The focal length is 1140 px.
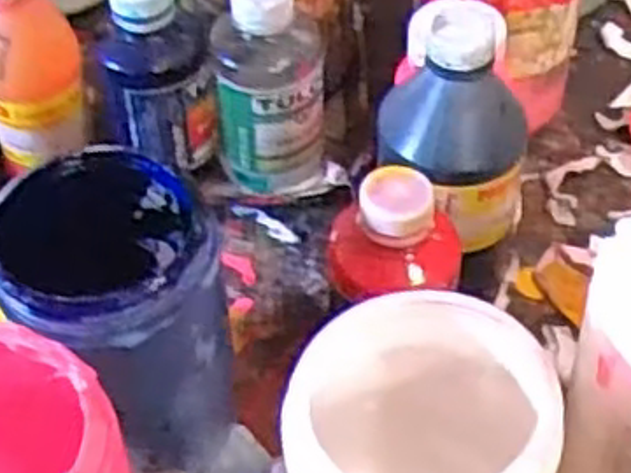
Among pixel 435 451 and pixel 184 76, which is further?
pixel 184 76

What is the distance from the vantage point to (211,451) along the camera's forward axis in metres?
0.54

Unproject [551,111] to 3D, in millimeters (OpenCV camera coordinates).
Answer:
(143, -76, 687)

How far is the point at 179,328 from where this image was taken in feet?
1.51

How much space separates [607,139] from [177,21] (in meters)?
0.27

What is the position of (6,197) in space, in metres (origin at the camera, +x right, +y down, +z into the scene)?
(-0.126, -0.016, 0.468)

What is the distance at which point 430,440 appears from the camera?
0.49 meters

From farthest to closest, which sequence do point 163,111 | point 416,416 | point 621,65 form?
point 621,65
point 163,111
point 416,416

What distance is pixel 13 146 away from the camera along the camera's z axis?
0.65m

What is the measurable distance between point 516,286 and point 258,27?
0.652 feet

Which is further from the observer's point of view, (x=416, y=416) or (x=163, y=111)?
(x=163, y=111)

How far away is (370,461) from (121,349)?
116 millimetres

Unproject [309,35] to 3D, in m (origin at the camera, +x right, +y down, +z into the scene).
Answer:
(-0.003, -0.111, 0.627)

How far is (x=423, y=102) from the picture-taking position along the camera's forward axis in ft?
1.73

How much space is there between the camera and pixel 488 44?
0.51m

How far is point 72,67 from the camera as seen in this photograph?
63.1cm

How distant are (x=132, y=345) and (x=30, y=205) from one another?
83mm

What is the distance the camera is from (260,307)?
622 mm

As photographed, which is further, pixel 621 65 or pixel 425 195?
pixel 621 65

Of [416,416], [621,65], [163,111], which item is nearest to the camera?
[416,416]

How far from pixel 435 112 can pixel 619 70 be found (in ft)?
0.91

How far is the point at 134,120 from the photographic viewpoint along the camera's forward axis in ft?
2.04

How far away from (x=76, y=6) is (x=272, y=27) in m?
0.22
